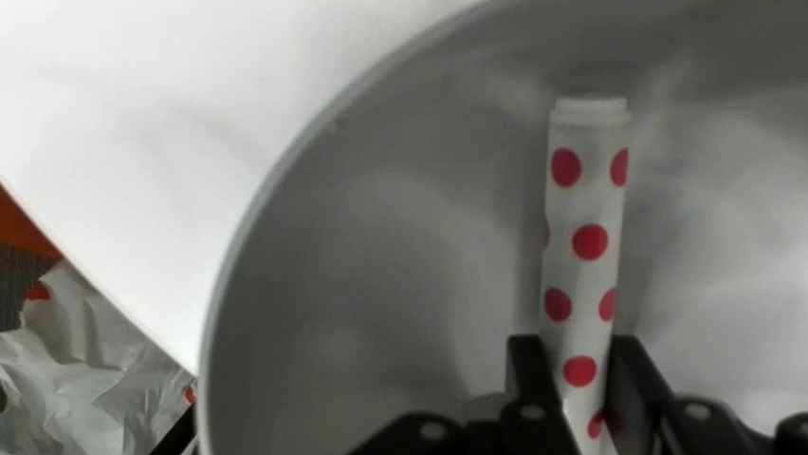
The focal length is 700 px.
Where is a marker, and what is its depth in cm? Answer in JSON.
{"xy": [589, 209], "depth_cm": 14.5}
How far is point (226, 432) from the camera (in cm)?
12.2
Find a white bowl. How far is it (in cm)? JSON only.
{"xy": [364, 275], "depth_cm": 14.4}
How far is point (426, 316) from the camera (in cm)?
16.5
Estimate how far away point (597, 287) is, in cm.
15.2
